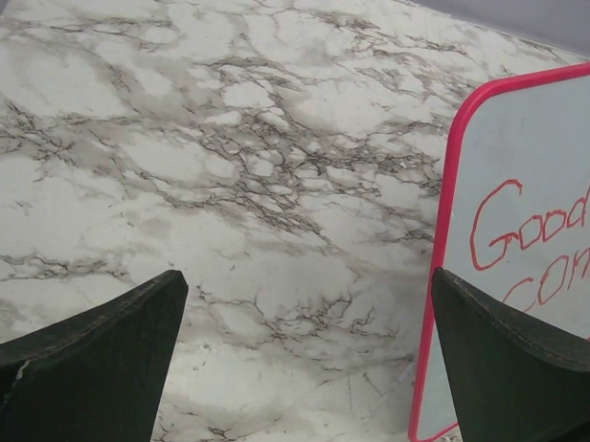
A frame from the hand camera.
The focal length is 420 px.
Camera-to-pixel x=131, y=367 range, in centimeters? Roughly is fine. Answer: About 11 centimetres.
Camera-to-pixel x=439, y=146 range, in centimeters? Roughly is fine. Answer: About 52 centimetres.
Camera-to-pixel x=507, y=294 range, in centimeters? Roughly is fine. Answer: About 29 centimetres.
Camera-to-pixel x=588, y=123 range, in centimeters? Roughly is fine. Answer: About 24 centimetres.
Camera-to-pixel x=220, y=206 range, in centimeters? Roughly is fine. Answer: About 42 centimetres.
